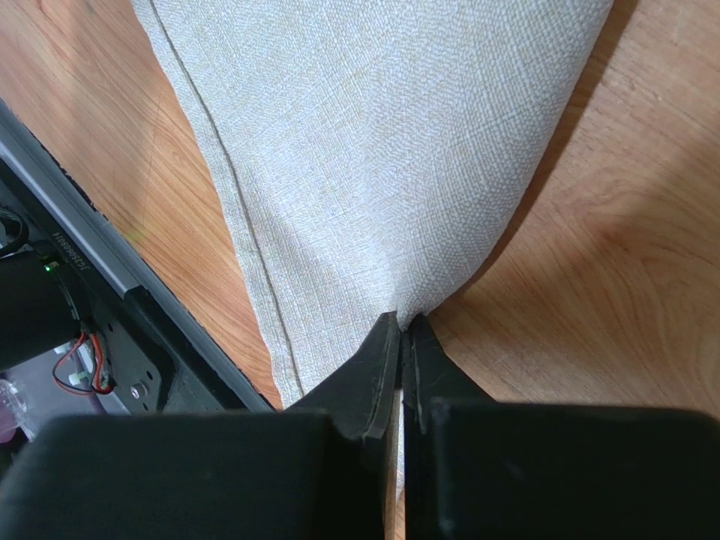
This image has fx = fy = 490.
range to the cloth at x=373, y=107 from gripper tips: 6 cm
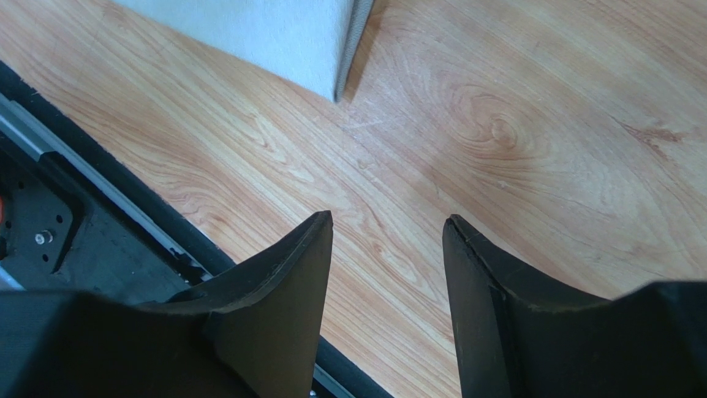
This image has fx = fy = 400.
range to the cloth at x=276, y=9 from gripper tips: 13 cm
